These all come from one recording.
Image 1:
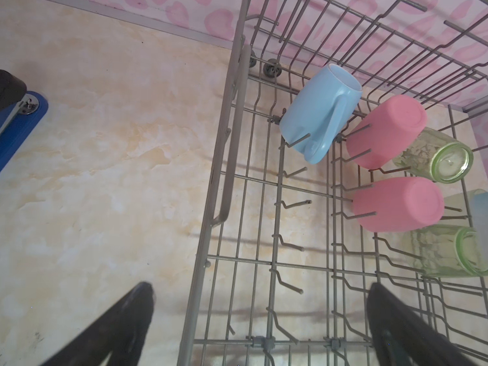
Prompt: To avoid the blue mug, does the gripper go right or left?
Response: left

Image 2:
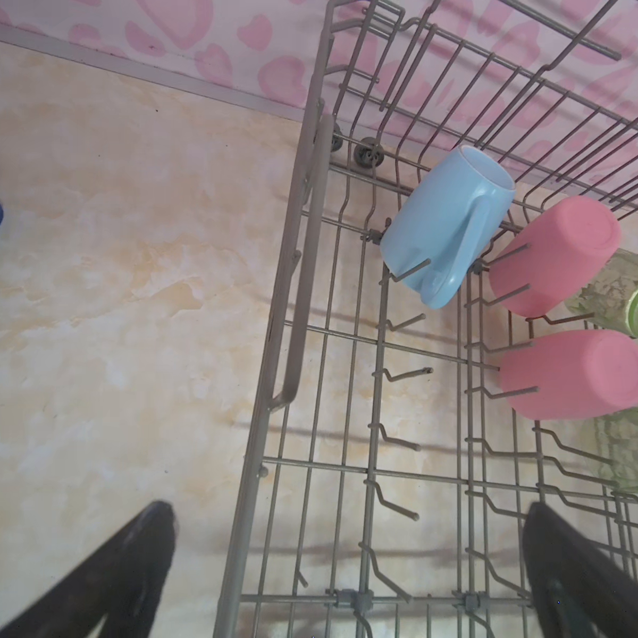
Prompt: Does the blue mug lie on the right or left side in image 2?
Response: right

